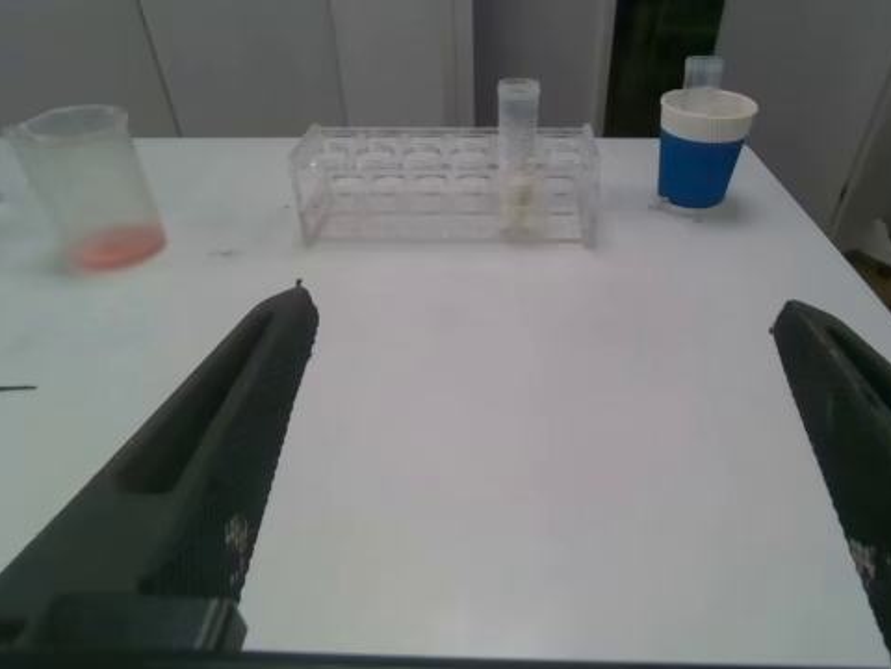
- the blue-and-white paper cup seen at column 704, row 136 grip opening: 6.2 cm
